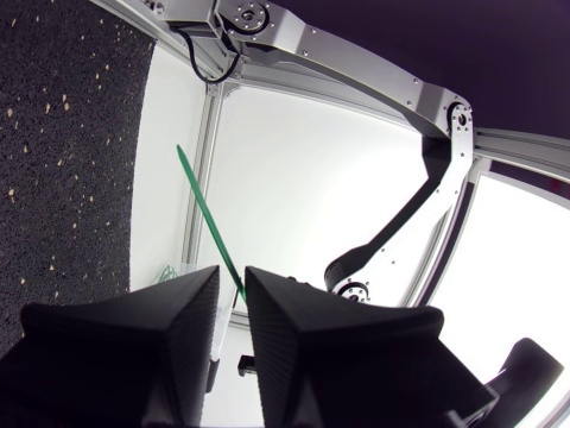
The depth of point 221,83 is 22.9 in.
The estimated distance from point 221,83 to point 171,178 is 10.5 in.
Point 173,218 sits 23.1 in from the camera.
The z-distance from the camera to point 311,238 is 30.6 in.
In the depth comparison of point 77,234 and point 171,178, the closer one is point 77,234.
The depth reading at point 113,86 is 8.3 in.
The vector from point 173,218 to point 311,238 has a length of 15.3 in.
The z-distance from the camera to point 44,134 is 5.4 in.
